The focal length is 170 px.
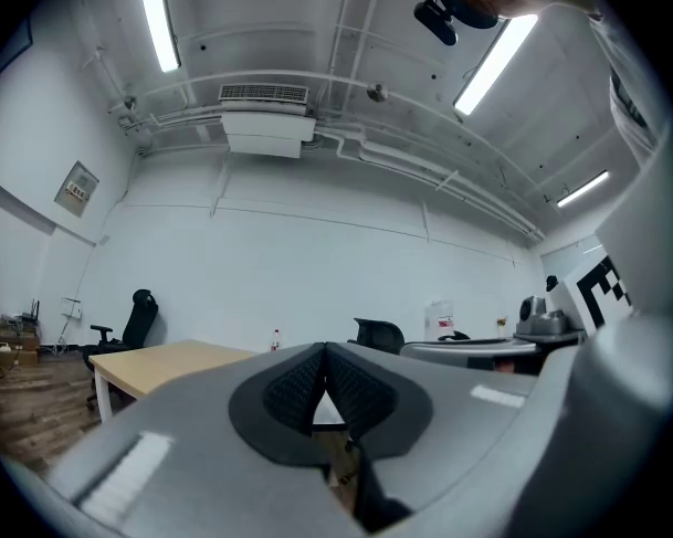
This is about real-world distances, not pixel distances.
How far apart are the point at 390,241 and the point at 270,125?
1878mm

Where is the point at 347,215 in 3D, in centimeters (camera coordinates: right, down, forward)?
(13.4, -62.8, 190.9)

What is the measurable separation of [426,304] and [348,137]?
208.5 centimetres

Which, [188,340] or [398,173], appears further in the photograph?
[398,173]

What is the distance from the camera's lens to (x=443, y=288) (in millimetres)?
1975

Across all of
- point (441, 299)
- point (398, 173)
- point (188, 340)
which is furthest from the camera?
point (398, 173)

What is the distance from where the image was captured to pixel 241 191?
168.7cm

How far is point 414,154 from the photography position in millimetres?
2185

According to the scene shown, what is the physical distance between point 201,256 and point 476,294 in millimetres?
3597

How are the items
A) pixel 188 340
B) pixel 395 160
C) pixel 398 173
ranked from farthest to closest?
pixel 398 173, pixel 395 160, pixel 188 340

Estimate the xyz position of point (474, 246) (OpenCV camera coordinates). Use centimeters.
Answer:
(232.7, -34.8, 236.5)

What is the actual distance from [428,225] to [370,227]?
0.93 metres

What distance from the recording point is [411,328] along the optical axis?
173.1 cm

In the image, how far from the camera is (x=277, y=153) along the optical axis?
165.8 centimetres

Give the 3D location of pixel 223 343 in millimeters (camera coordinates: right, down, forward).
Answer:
(-1015, 690, 1268)

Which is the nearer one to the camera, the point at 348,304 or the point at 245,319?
the point at 245,319

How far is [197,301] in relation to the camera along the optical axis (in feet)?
4.23

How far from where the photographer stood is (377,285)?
176.3cm

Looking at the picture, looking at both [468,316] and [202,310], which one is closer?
[202,310]

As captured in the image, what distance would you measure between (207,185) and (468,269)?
3.80 meters

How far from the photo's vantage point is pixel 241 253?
4.954 feet

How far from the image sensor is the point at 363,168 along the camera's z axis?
2.22 metres

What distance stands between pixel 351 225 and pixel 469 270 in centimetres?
194.6
